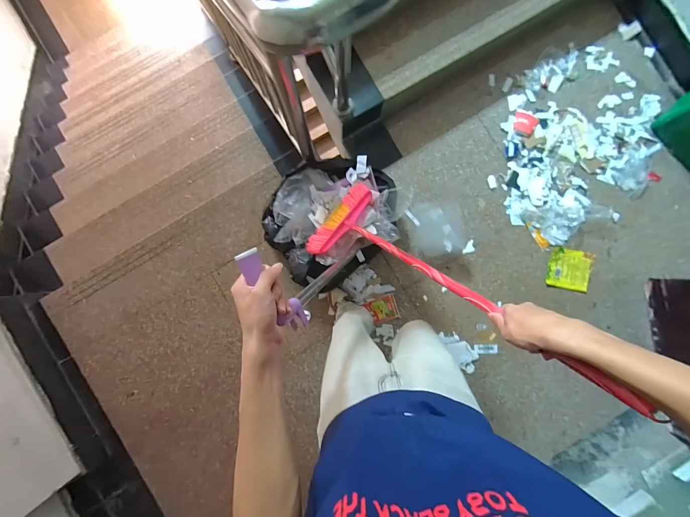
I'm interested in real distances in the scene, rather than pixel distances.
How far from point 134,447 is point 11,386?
540mm

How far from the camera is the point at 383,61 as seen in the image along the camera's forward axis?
4.201 feet

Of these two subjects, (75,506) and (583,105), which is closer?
(75,506)

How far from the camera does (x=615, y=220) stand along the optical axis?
4.564ft

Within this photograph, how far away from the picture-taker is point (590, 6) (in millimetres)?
1380

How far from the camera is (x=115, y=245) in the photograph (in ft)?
5.192

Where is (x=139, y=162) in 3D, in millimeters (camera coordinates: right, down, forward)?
(-1173, -546, 1715)

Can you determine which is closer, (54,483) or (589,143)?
(54,483)

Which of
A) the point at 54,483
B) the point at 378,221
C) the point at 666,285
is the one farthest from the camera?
the point at 666,285

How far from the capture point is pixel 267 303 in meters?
0.382

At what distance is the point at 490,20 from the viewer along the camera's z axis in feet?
4.033

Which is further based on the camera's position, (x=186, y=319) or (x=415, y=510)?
(x=186, y=319)

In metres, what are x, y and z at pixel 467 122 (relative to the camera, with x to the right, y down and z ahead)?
(0.576, -0.642, 1.415)

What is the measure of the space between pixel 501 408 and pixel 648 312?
792 mm

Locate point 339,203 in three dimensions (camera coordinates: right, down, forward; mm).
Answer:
(-20, -207, 1131)

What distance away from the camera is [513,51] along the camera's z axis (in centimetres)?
136.6

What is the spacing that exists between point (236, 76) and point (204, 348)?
1.638 meters

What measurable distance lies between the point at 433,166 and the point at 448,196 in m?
0.155

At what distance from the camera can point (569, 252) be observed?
1.387 m

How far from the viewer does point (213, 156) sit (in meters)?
1.585

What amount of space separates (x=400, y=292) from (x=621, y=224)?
107.7 centimetres

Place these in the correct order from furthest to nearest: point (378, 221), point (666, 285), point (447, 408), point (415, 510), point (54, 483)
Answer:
point (666, 285) > point (54, 483) > point (378, 221) > point (447, 408) > point (415, 510)

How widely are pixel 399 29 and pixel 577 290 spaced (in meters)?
1.397
